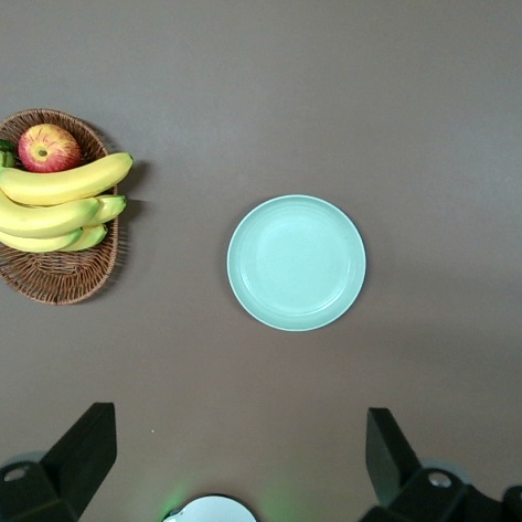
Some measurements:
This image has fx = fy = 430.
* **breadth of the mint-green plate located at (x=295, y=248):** 7.8 in
